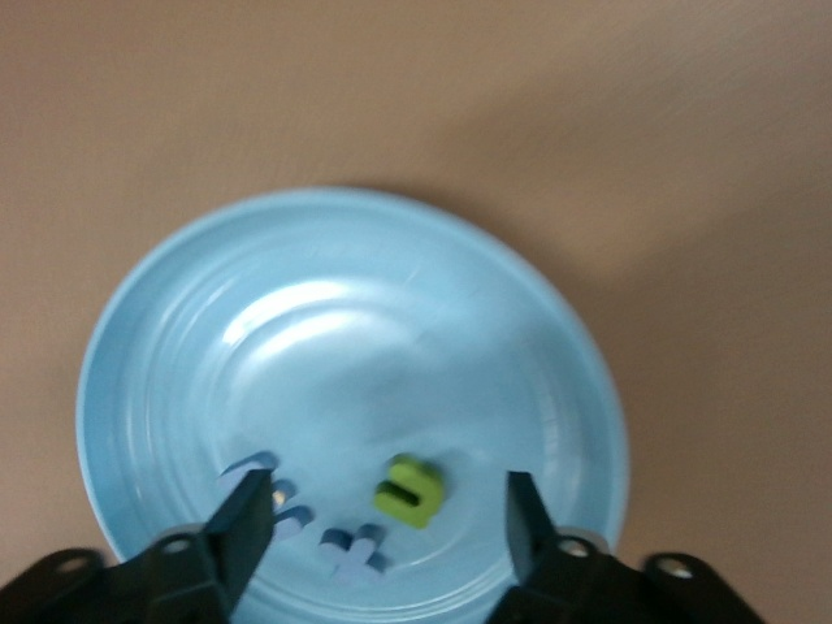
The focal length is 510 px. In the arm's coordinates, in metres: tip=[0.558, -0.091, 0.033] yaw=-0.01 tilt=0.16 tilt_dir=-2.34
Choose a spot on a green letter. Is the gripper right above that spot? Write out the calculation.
Green letter: pixel (411, 490)
Where the gripper would land: (401, 465)
Offset right in the image: about 0.003 m
Offset up in the image: about -0.012 m
Image right, in the arm's axes = (cos(yaw), sin(yaw)) = (cos(-0.01), sin(-0.01)) = (1.000, -0.010)
Image up, in the arm's axes = (-sin(yaw), cos(yaw)) = (0.010, 1.000)
Move = offset right * image right + offset up * image up = 0.003 * (1.000, -0.010) + (-0.012) * (0.010, 1.000) = (0.003, -0.012) m
Goal = tip + move = (0.558, -0.091) + (0.003, -0.012) = (0.561, -0.103) m
Length of the move = sqrt(0.003^2 + (-0.012)^2) = 0.012 m
Lined up (within 0.02 m)? 0.012 < 0.02, so yes
